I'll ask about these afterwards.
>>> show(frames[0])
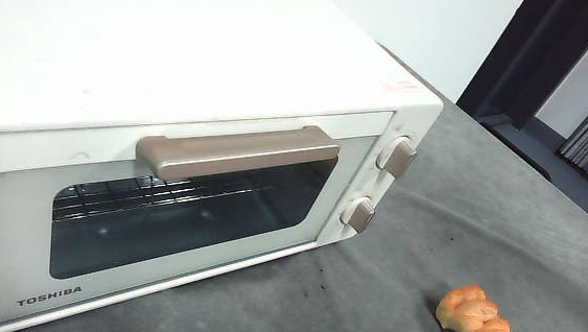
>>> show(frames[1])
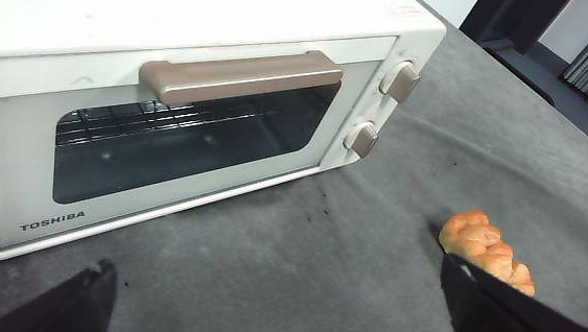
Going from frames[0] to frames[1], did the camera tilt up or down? Down
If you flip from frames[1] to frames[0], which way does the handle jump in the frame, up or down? Down
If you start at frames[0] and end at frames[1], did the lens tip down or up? Down
